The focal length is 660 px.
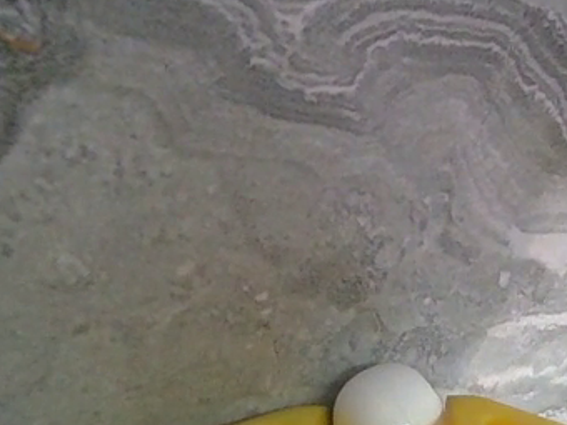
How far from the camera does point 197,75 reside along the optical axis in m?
0.066

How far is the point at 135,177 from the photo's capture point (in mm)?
68

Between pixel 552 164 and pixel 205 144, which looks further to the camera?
pixel 552 164

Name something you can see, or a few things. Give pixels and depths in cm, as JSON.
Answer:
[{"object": "marbled table", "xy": [247, 119], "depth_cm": 7.0}]

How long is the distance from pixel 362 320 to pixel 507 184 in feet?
0.094

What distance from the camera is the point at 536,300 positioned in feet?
0.344

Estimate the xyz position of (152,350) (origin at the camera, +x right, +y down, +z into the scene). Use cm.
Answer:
(-1.4, 1.5, 7.6)

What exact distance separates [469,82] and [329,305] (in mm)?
34

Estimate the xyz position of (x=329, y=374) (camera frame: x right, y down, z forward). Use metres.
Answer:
(0.006, 0.022, 0.090)

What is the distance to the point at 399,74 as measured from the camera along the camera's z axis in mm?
76

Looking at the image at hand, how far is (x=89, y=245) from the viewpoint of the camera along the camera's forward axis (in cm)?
6.8

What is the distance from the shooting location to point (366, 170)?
0.080 meters

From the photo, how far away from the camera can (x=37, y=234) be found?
66mm

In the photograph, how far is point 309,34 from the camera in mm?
69

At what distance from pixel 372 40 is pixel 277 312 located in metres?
0.035

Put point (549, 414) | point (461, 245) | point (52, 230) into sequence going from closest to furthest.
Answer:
point (52, 230), point (461, 245), point (549, 414)

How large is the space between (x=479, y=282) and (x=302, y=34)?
0.049m

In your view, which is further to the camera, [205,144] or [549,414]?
[549,414]
